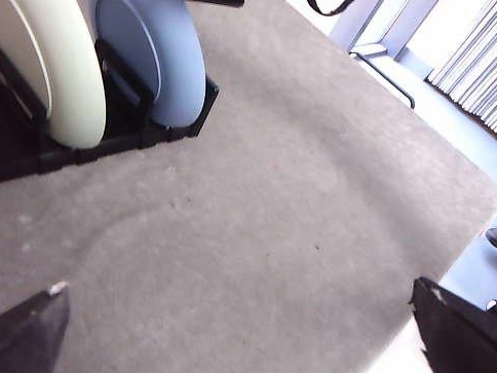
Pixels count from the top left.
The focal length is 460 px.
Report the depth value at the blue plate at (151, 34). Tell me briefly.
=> About 17.4 inches.
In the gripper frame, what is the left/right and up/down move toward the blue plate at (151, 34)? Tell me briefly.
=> 3.4 inches left and 1.9 inches up.
